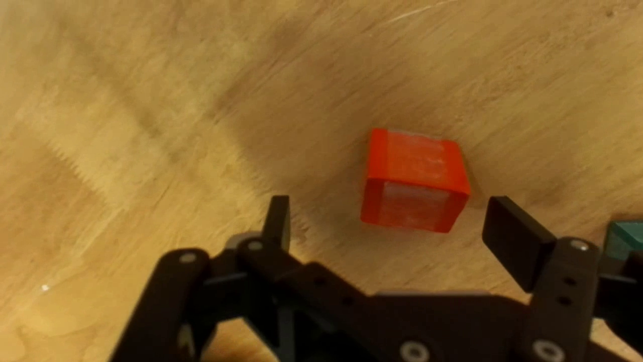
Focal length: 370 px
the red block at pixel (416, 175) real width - 4.0cm
